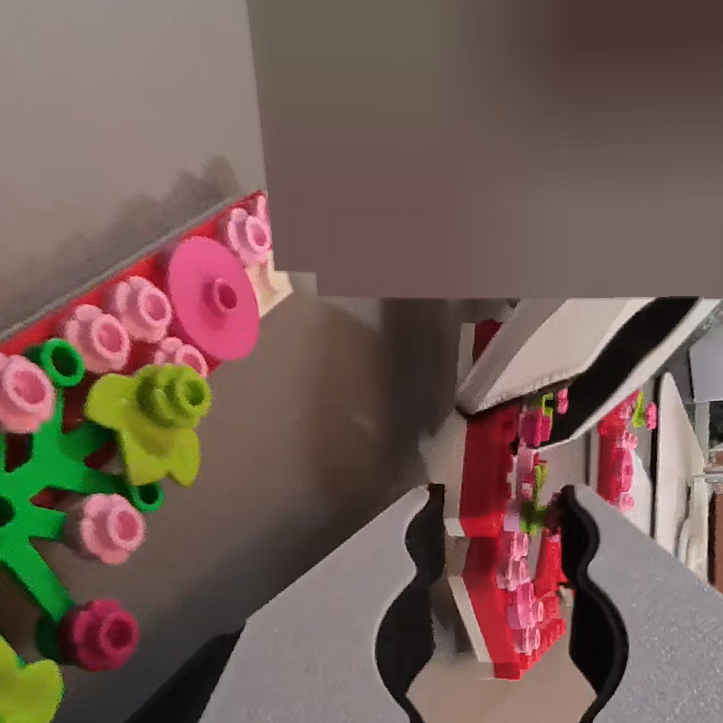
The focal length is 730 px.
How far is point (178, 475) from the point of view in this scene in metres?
0.093

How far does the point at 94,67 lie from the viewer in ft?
0.382

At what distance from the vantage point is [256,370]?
12.9 centimetres

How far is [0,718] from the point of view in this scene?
2.57 inches

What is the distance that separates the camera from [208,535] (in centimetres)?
11.3

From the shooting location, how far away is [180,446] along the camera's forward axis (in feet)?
0.309
